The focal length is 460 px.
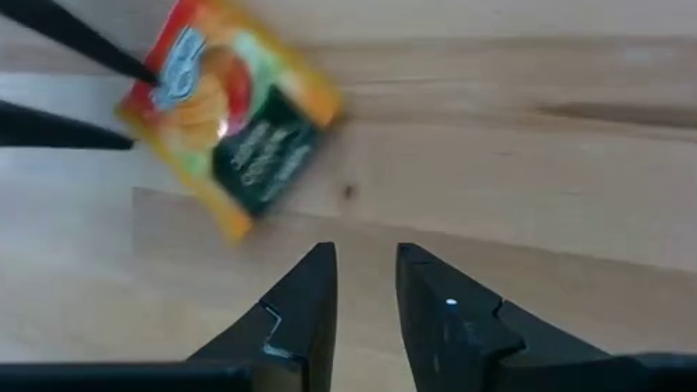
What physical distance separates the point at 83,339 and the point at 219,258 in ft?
0.305

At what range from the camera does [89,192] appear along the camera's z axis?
194 millimetres

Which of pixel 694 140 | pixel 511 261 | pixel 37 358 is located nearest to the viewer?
pixel 694 140

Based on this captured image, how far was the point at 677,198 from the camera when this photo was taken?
0.391ft

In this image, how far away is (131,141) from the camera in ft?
0.556

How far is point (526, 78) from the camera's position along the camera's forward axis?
5.00 inches

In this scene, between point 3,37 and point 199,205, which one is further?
point 3,37

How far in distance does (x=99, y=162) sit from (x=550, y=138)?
172 mm

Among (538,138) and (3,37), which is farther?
(3,37)

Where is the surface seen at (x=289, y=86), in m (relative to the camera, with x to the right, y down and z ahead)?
(-0.019, -0.036, 0.151)

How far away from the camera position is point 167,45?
0.165m

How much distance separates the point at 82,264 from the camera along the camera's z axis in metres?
0.202

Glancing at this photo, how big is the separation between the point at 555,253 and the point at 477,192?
0.089ft

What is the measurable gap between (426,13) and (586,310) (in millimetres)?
96

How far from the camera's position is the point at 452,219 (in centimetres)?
14.0

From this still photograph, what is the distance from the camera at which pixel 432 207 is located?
14.2 centimetres

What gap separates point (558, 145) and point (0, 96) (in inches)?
9.27

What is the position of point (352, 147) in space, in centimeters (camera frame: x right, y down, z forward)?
(0.1, -1.6, 14.8)

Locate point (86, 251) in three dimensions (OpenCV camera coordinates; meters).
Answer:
(-0.117, 0.025, 0.200)

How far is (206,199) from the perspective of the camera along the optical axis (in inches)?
6.69

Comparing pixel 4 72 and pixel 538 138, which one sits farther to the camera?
pixel 4 72

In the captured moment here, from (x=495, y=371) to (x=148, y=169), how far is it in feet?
0.519

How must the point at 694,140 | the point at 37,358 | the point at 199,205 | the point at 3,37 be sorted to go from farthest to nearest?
the point at 37,358, the point at 3,37, the point at 199,205, the point at 694,140
